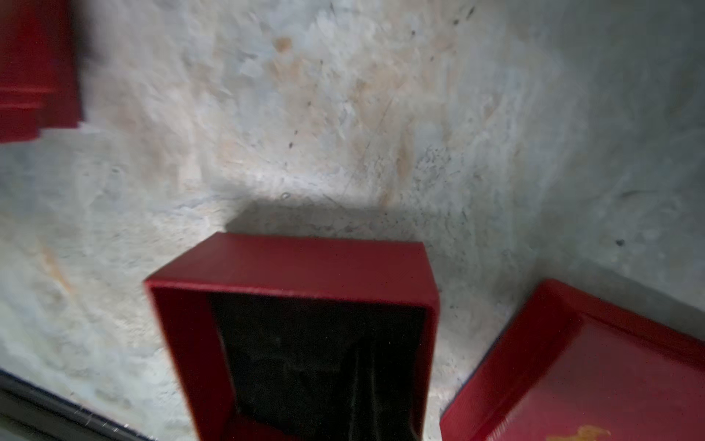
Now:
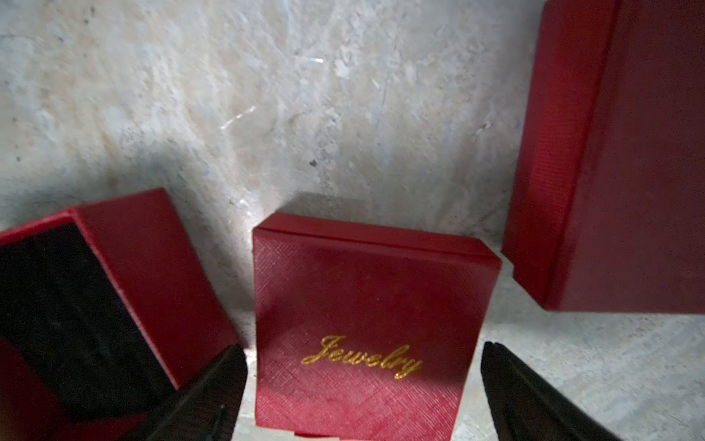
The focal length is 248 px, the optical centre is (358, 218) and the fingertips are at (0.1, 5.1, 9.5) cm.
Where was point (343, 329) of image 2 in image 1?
[610, 426]
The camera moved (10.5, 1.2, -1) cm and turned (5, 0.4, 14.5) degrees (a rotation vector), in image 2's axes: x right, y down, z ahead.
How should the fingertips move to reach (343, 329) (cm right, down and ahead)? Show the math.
Same point in image 1: (610, 426)
Lens distortion: small
Without the rotation = (610, 426) rotated by (-5, -0.4, -14.5) degrees = (673, 387)
Parallax in x = 673 - 343 = 330 px
Pixels from centre = 673 - 358 = 315 px
Depth = (focal length * move right - pixels from centre * move ahead) / parallax = (248 * 10.5 - 315 * (-1)) / 330 = (2604 - (-315)) / 330 = 2919 / 330 = 8.8 cm
Right of the camera: about -0.5 cm
Down from the camera: about 3.7 cm
From the fingertips = (right, down, depth) - fingertips = (-0.5, 3.7, 8.8) - (0.1, 5.1, 9.5) = (-0.6, -1.4, -0.7) cm
Would the fingertips close on that exact spot? maybe
